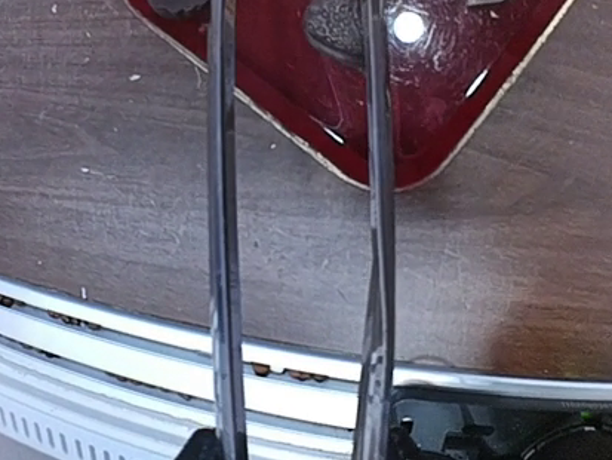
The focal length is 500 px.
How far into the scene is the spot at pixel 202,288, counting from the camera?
about 240 millimetres
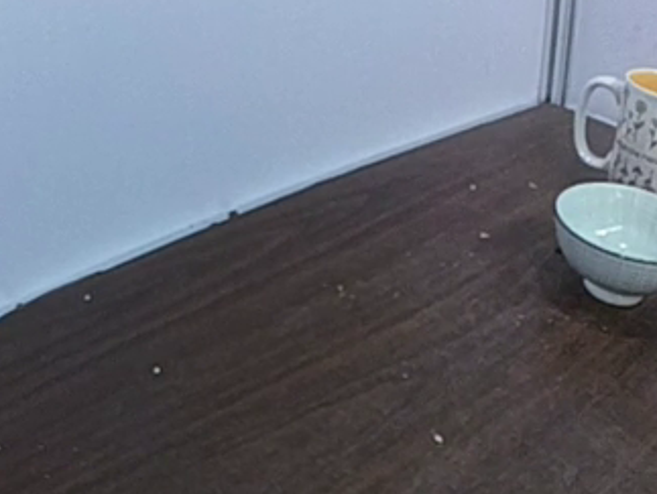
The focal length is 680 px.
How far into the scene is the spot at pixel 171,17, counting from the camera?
about 512 millimetres
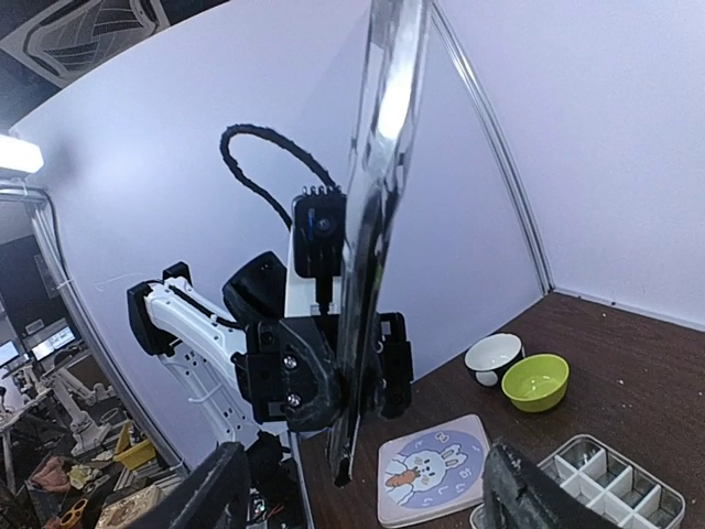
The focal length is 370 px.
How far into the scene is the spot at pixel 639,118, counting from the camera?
about 459 millimetres
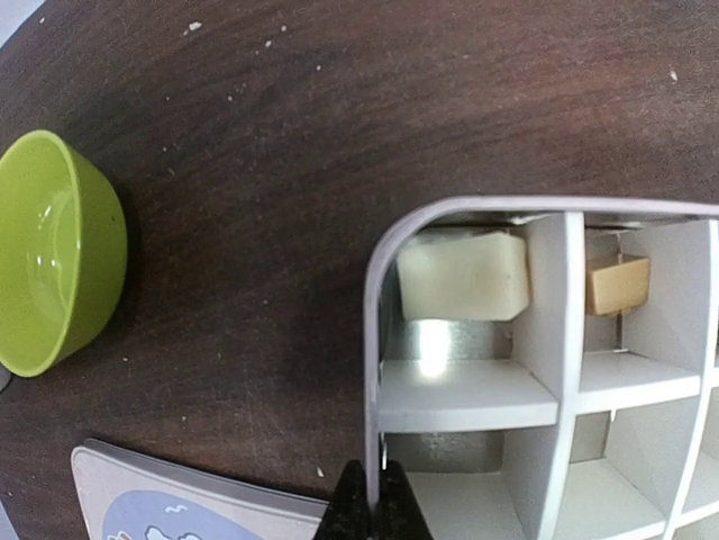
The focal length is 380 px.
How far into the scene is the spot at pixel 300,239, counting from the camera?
about 151 millimetres
